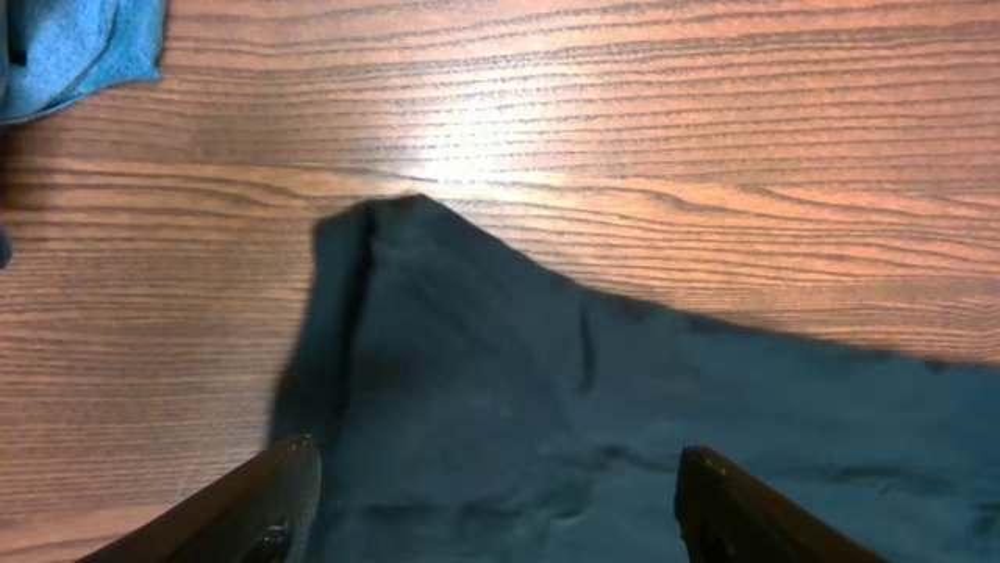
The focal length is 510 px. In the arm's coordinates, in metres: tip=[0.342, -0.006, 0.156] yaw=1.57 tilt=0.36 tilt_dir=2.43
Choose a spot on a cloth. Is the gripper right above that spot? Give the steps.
Cloth: at (502, 393)
Where the gripper would land: (420, 291)
Offset right in the image ≈ 0.042 m
Offset up in the image ≈ -0.057 m
Image right, in the arm's axes = (cos(yaw), sin(yaw)) = (cos(1.57), sin(1.57)) = (0.001, 1.000)
Image up, in the arm's axes = (-sin(yaw), cos(yaw)) = (-1.000, 0.001)
Move = offset right * image right + offset up * image up = 0.042 * (0.001, 1.000) + (-0.057) * (-1.000, 0.001) = (0.057, 0.042) m
Target = tip + move = (0.342, -0.006) + (0.057, 0.042) = (0.399, 0.036) m
Distance to move = sqrt(0.057^2 + 0.042^2) = 0.071 m
Lined up (within 0.02 m)? 0.071 >= 0.02, so no
